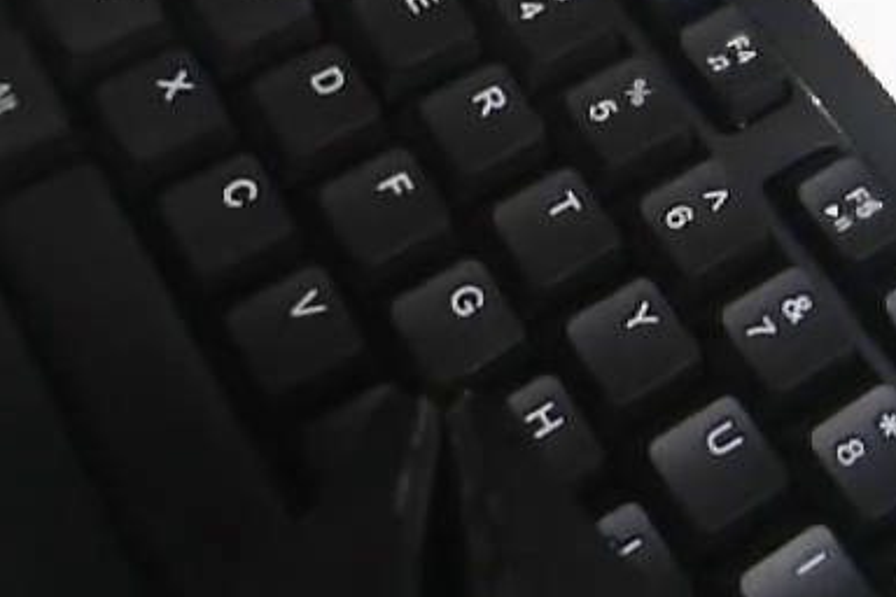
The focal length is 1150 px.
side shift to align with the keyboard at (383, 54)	Left: 7 mm
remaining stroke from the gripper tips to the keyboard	61 mm
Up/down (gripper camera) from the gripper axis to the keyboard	Up
